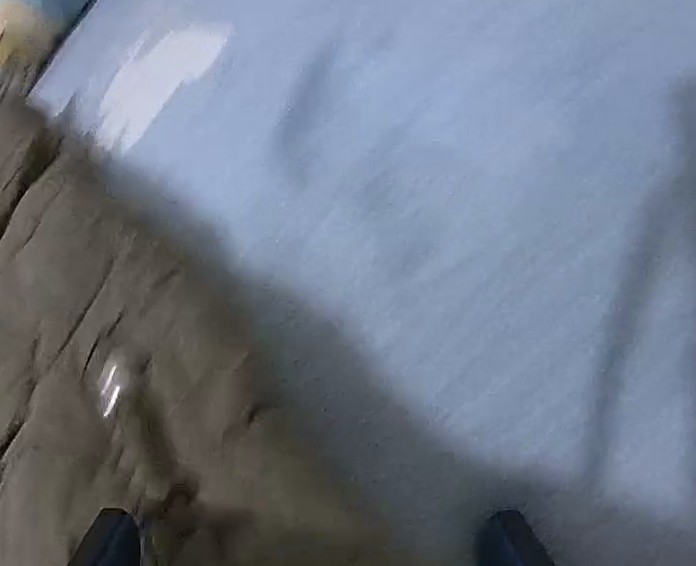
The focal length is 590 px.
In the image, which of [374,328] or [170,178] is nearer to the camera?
[374,328]

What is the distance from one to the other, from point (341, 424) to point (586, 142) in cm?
9.0

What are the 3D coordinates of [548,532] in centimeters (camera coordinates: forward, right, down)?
(9.9, 3.8, 4.5)

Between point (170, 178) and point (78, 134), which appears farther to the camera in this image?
point (78, 134)

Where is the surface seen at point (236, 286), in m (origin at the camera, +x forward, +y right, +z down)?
(0.186, -0.035, 0.001)

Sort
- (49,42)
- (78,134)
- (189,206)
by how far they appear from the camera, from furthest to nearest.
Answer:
(49,42), (78,134), (189,206)

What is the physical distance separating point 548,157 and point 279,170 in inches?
3.77

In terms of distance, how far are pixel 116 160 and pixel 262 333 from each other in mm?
191

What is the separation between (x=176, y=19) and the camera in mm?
364

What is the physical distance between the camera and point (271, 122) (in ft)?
0.718

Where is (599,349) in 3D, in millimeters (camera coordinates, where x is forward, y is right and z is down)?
(109, 50, 12)

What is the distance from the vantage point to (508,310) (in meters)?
0.126

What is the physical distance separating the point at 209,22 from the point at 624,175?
0.276 m

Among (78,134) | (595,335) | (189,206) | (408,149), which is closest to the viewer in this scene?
(595,335)

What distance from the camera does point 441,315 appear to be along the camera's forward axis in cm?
13.6

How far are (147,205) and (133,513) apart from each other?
0.551 ft

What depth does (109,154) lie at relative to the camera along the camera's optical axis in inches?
12.50

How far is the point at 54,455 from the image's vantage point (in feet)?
0.499

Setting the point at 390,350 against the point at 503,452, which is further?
the point at 390,350

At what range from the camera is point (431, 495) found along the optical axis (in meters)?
0.117

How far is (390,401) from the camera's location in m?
0.134

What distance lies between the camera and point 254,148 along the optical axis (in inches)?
8.56

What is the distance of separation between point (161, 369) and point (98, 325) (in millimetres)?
44
